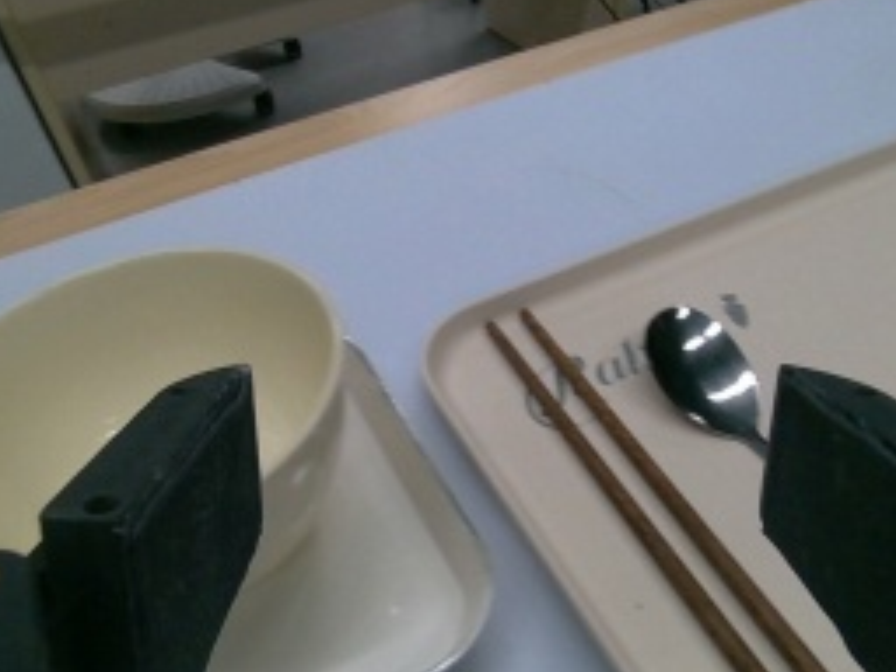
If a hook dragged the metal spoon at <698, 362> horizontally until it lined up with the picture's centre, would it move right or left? left
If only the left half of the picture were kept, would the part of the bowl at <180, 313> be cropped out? no
